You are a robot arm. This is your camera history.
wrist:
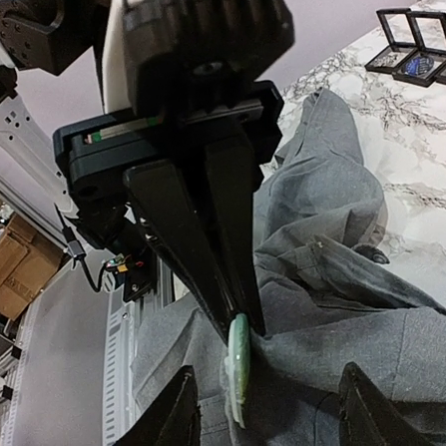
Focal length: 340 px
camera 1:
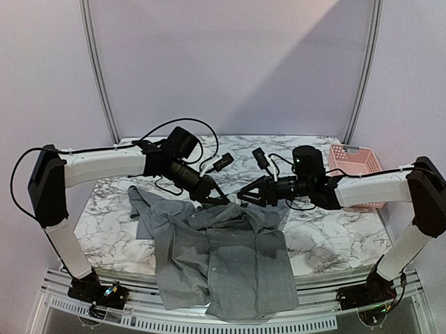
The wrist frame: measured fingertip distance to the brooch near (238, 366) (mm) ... 18
